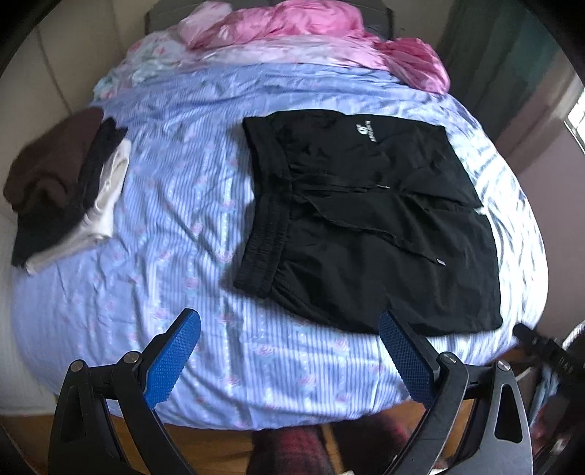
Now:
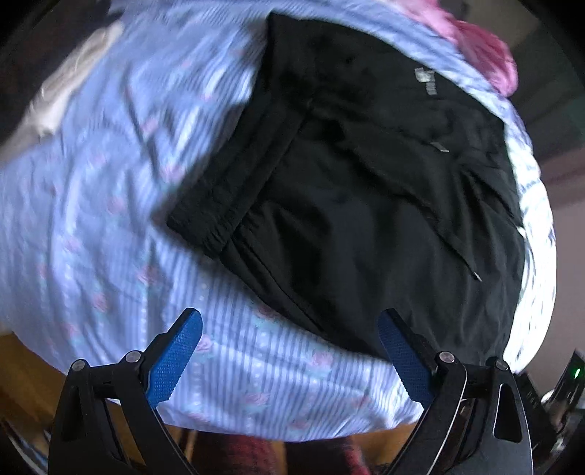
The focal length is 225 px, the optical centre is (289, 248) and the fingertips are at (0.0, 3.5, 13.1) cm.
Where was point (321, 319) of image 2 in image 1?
[333, 317]
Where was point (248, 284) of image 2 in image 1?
[286, 307]
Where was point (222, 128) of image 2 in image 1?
[245, 224]
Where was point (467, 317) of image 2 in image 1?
[442, 293]
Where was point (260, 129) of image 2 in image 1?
[269, 221]
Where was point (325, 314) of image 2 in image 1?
[334, 313]
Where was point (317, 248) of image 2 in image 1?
[319, 278]
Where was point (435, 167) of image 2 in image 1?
[381, 202]
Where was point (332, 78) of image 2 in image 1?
[299, 167]
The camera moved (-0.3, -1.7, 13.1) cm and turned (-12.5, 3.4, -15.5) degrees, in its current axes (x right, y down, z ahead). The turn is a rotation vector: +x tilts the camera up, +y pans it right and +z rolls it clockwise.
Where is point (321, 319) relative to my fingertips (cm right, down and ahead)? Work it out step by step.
Same point in image 1: (333, 317)
Lens distortion: small
Corrected for the turn = (333, 317) rotated by (12.5, -3.4, 15.5) degrees = (305, 273)
Parallax in y = 273 - 319 = -46 px
Pixels from centre = 273 - 248 = 25 px
Depth = (focal length × move down - pixels from centre × move ahead) / parallax = (225 × (-1.7) - 25 × 13.1) / (-46) = (-382.5 - 327.5) / (-46) = -710 / (-46) = 15.4 cm
Right of the camera ≈ 2.3 cm
Down from the camera ≈ 5.1 cm
Offset = (right, down, depth) - fingertips = (2.3, 5.1, 15.4) - (0.0, 3.5, 13.1) = (2.3, 1.6, 2.3) cm
Between the fingers? no
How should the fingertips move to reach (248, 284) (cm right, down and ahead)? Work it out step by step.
Same point in image 1: (286, 307)
Lens distortion: small
Corrected for the turn = (286, 307) rotated by (12.5, -3.4, 15.5) degrees = (264, 253)
Parallax in y = 253 - 284 = -31 px
Pixels from centre = 253 - 248 = 5 px
Depth = (focal length × move down - pixels from centre × move ahead) / parallax = (225 × (-1.7) - 5 × 13.1) / (-31) = (-382.5 - 65.5) / (-31) = -448 / (-31) = 14.5 cm
Right of the camera = (x - centre x) × depth / focal length = (248 - 289) × 14.5 / 225 = -2.6 cm
Down from the camera = (y - centre y) × depth / focal length = (284 - 248) × 14.5 / 225 = 2.3 cm
Offset = (right, down, depth) - fingertips = (-2.6, 2.3, 14.5) - (0.0, 3.5, 13.1) = (-2.6, -1.2, 1.4) cm
Between the fingers? no
